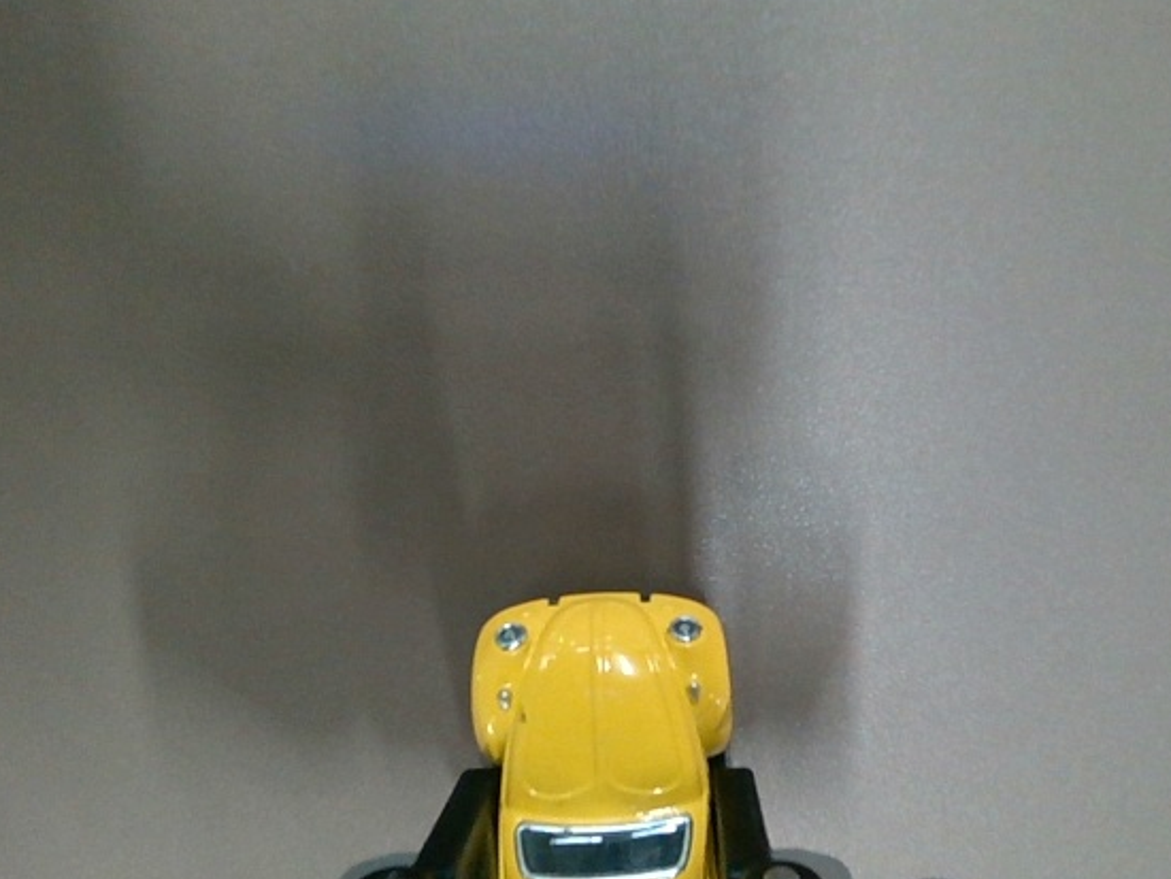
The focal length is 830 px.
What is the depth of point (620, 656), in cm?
13.9
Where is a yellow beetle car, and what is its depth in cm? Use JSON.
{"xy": [603, 707], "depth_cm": 13.5}
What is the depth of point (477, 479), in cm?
16.1
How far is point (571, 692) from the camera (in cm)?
13.6
